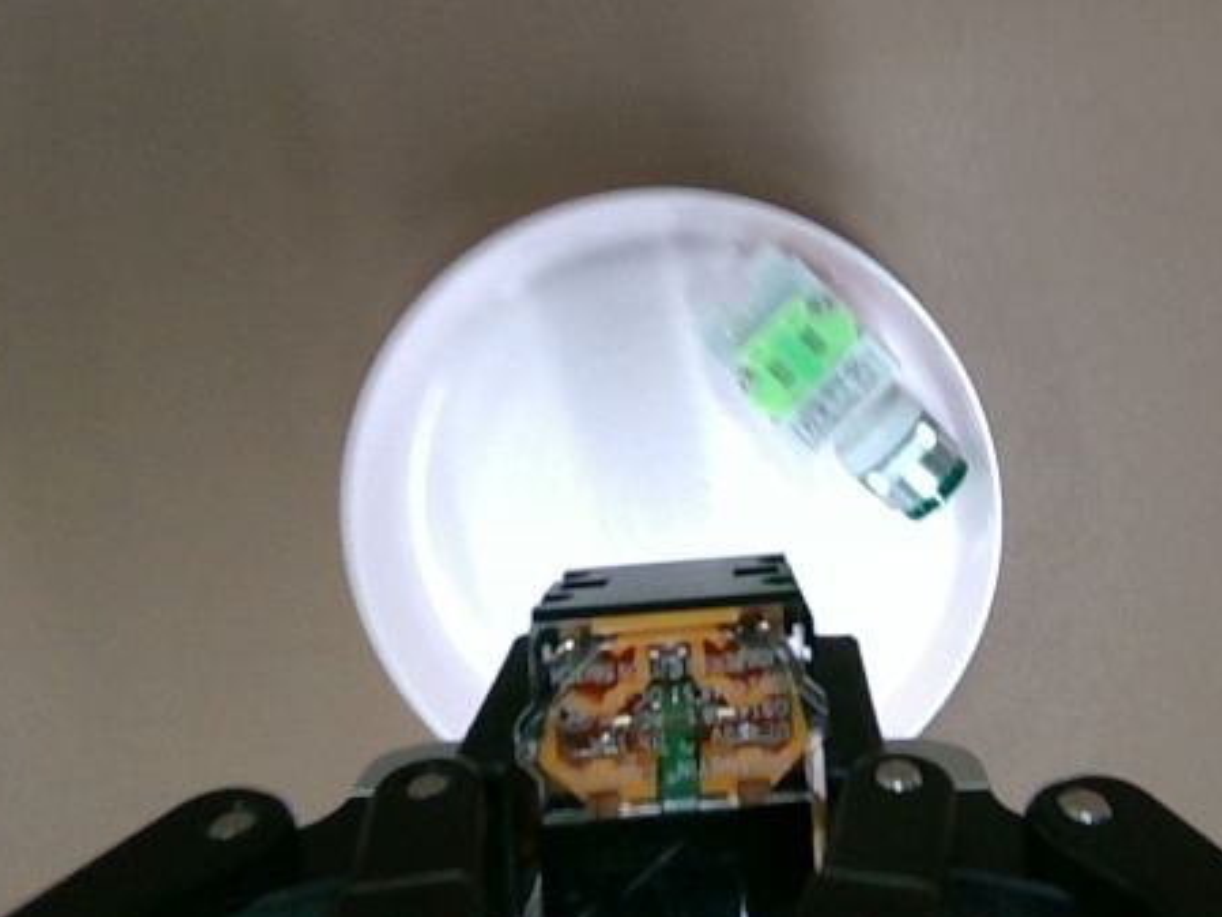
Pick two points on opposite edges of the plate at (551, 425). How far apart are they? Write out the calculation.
True span ≈ 18.2 cm
Edges: (346, 465), (994, 461)
Span in the image = √((994 − 346)² + (465 − 461)²) = 648 px
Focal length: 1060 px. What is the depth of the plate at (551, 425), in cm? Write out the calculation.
Distance = focal length × true span / span in the image = 1060 × 18.2 / 648 = 29.8 cm
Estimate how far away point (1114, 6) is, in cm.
29.6
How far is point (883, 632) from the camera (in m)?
0.31
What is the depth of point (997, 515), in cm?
29.1
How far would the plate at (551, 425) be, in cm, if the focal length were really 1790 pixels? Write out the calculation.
Distance = focal length × true span / span in the image = 1790 × 18.2 / 648 = 50.3 cm
